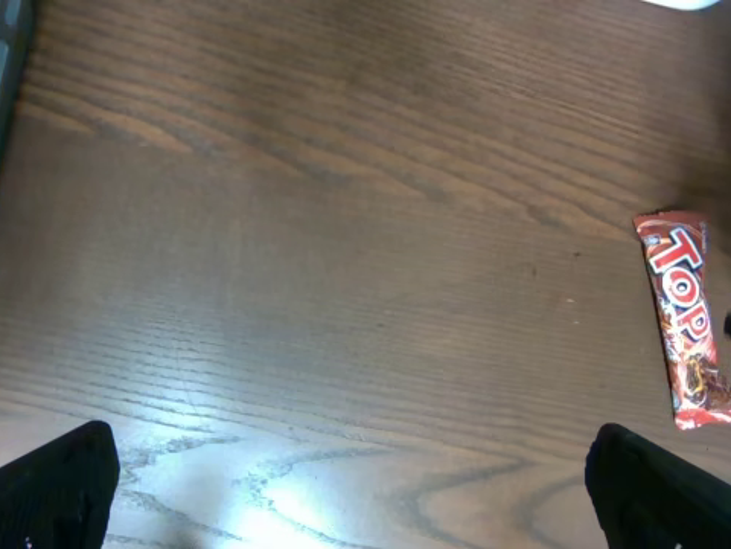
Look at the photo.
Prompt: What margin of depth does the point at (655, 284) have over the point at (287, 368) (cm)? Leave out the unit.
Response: 5.9

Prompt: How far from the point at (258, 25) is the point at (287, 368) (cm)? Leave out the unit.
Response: 22.9

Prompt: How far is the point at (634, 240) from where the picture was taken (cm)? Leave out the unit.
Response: 39.8

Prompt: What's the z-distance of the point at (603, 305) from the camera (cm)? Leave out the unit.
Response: 39.4

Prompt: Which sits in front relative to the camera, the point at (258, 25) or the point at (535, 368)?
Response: point at (258, 25)

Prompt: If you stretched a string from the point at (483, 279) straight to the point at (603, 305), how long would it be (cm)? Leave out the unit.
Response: 10.5

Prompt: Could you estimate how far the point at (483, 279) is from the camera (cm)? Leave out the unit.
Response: 36.9

